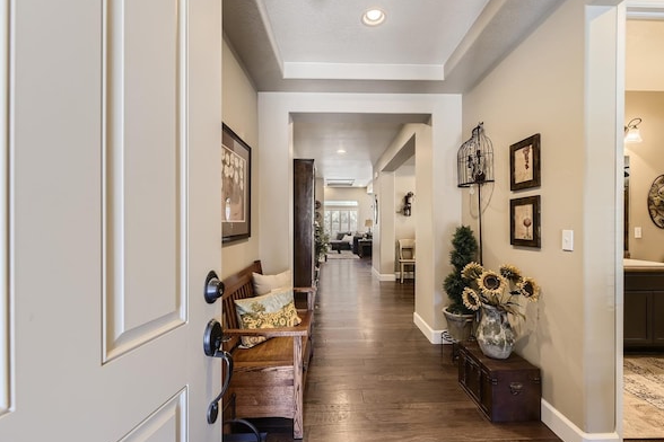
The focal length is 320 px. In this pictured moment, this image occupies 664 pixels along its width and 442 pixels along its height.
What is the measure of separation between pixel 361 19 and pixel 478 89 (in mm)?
1322

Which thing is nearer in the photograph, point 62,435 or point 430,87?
point 62,435

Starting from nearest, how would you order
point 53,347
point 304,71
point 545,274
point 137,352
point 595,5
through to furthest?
1. point 53,347
2. point 137,352
3. point 595,5
4. point 545,274
5. point 304,71

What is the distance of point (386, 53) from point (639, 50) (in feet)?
7.19

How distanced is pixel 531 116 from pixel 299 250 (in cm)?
301

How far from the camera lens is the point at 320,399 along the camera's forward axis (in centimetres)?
230

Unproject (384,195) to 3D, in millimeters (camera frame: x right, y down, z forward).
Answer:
(1192, -573, 7100)

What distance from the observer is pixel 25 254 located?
16.5 inches

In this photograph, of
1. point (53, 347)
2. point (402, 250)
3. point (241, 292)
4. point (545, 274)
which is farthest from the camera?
point (402, 250)

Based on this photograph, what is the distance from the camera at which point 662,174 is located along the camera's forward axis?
345cm

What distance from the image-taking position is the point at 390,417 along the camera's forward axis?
2085mm

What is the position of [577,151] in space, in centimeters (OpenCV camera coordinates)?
(137, -39, 173)

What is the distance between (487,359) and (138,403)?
2.22 m

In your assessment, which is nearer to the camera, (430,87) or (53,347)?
(53,347)

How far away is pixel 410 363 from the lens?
2861 millimetres

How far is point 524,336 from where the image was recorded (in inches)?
86.2

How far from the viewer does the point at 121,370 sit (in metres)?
0.56

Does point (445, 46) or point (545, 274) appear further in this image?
point (445, 46)

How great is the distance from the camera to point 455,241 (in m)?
2.91

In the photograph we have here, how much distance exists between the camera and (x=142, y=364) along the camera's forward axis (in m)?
0.61

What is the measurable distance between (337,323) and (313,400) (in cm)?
179

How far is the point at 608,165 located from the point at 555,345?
1097mm

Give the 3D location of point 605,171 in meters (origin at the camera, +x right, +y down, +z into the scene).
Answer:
(1.48, -0.27, 1.67)
